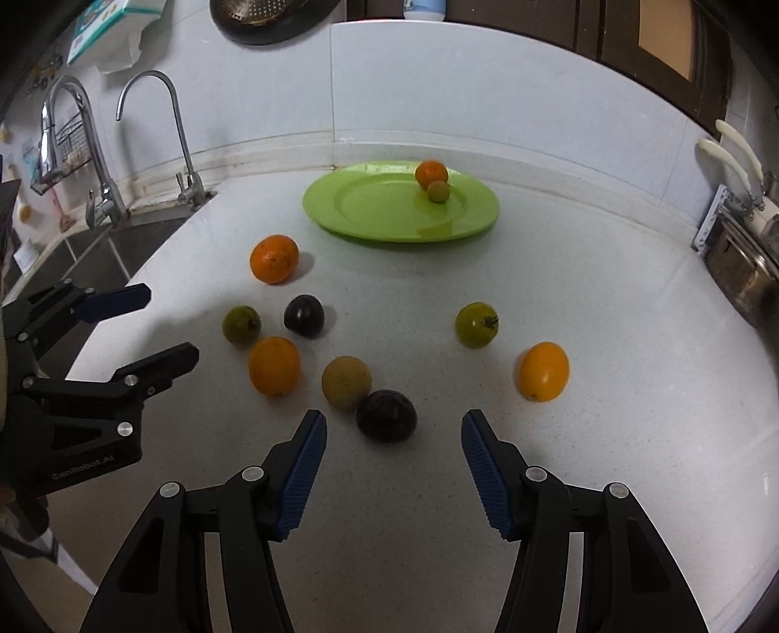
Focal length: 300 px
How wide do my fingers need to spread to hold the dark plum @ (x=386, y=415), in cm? Best guess: 3 centimetres.
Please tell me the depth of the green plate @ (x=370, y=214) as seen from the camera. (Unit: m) 0.29 metres or so.
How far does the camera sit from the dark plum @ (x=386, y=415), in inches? That's 5 inches.
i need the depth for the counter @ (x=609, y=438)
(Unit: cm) I'd say 15 centimetres.
